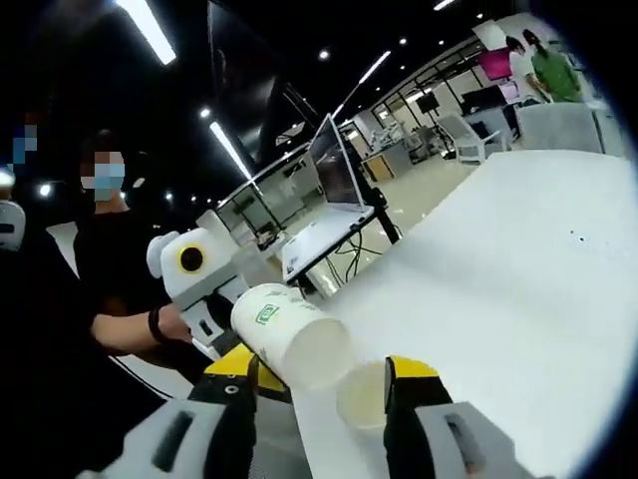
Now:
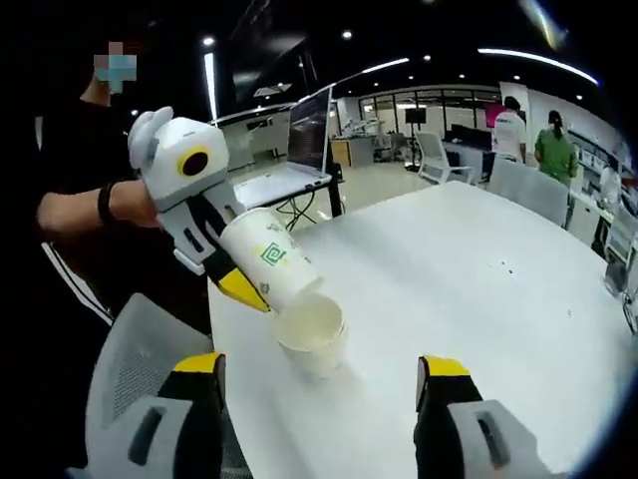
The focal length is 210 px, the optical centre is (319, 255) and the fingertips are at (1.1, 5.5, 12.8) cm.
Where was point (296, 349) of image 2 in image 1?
[354, 417]
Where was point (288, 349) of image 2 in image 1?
[345, 418]
